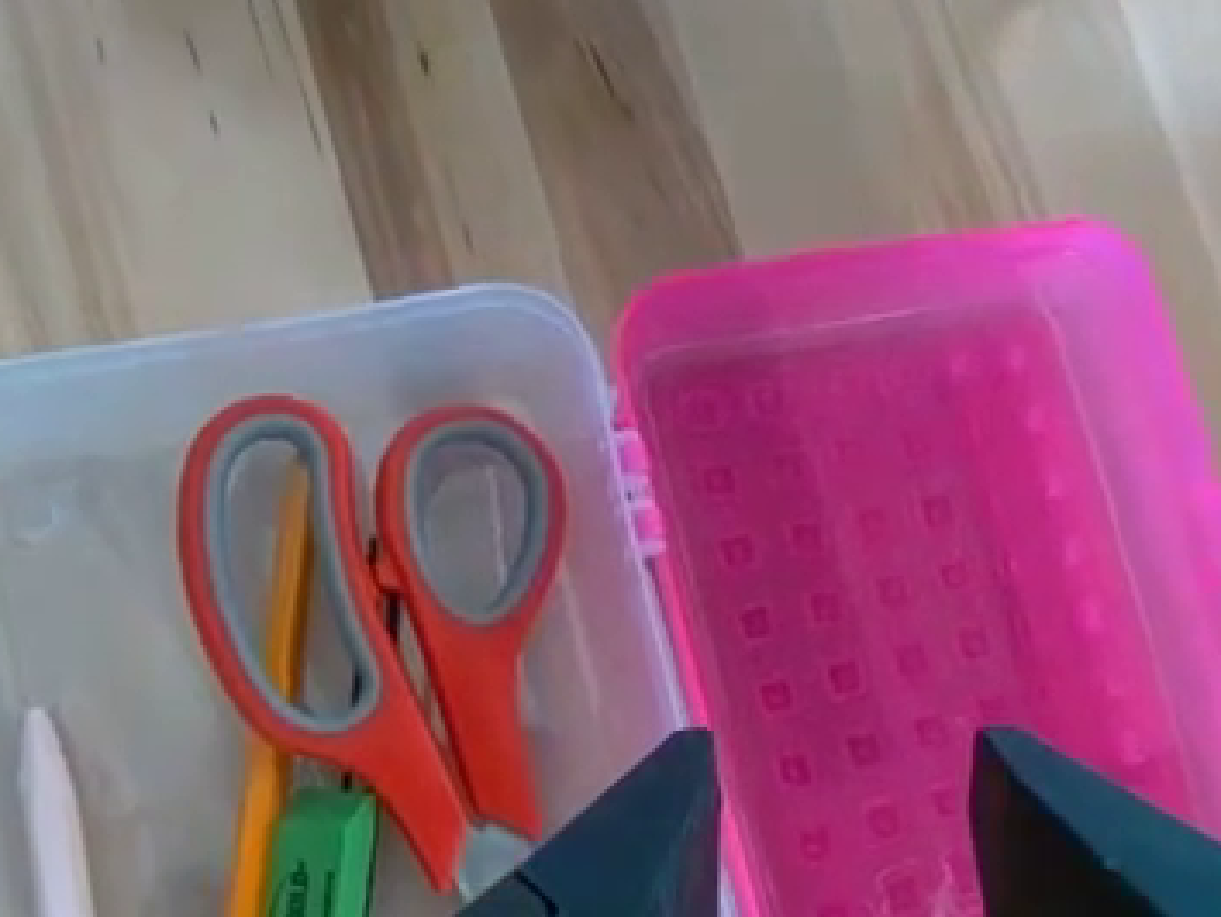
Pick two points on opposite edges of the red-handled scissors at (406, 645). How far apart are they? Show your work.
Real size: about 6.1 cm
Endpoints: (197, 629), (520, 654)
Size in pixels = sqrt((520 - 197)^2 + (654 - 629)^2) = 324 px
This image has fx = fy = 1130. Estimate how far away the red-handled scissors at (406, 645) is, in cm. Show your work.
Depth = focal length * real size / size in pixels = 1130 * 6.1 / 324 = 21.3 cm
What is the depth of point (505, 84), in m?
0.275
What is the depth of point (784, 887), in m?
0.250
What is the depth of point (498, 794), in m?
0.226
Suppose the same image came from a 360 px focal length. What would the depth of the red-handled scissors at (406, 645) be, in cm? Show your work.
Depth = focal length * real size / size in pixels = 360 * 6.1 / 324 = 6.8 cm
